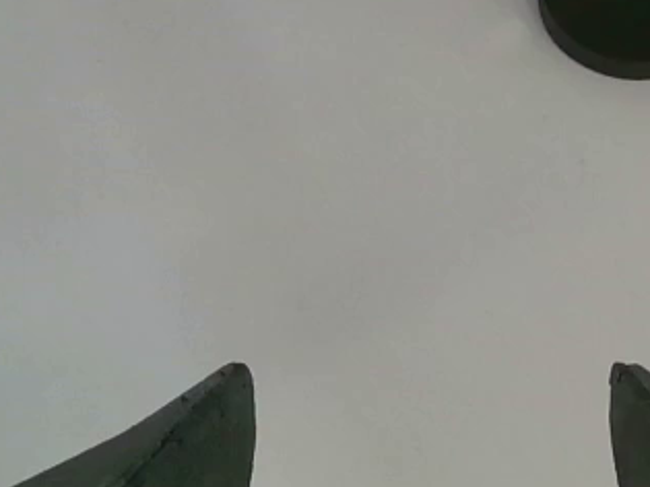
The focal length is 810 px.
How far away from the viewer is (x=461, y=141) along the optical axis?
0.47m

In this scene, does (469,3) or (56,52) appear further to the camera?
(56,52)

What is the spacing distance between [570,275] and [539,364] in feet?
0.17

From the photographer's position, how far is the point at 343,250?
0.45 m

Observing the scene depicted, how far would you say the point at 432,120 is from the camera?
18.76 inches

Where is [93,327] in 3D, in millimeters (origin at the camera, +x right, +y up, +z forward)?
(-126, -47, 465)

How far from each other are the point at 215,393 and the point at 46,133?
43.0 centimetres

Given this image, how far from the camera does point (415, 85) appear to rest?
488 mm

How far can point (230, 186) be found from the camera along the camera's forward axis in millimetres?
484

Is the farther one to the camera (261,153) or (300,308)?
(261,153)

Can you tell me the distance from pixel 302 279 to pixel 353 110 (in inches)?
4.35

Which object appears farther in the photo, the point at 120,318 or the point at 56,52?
the point at 56,52

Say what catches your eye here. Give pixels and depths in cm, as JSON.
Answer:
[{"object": "desk", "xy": [188, 159], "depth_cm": 49.6}]

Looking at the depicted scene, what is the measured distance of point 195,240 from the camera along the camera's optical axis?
18.66 inches

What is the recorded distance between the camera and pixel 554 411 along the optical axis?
397 mm

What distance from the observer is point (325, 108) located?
493 mm

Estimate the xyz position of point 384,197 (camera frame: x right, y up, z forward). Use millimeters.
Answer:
(35, 26, 462)

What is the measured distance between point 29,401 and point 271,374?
132 mm
